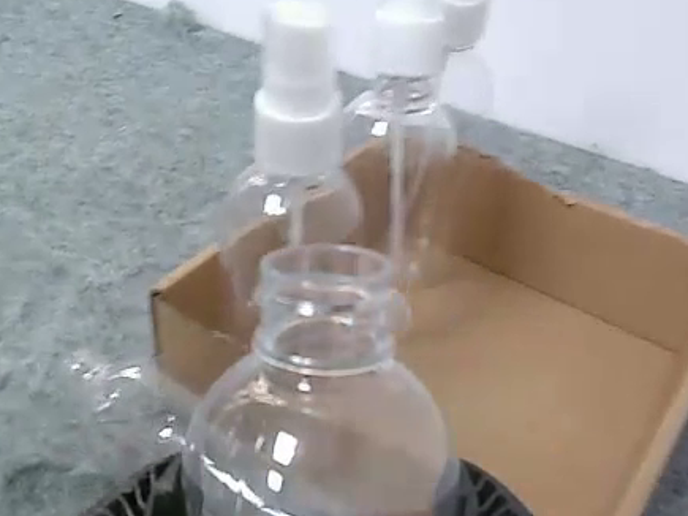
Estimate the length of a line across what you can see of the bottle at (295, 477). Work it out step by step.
Real span ~ 4.5 cm
Edges: (184, 477), (457, 477)
Span in the image = 457 - 184 = 273 px
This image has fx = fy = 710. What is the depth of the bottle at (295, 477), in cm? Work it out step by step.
Distance = focal length * real span / span in the image = 710 * 4.5 / 273 = 11.7 cm
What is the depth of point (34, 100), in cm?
43.4
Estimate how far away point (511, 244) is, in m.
0.324
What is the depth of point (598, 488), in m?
0.247
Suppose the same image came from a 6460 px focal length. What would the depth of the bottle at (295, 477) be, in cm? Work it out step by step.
Distance = focal length * real span / span in the image = 6460 * 4.5 / 273 = 106.5 cm
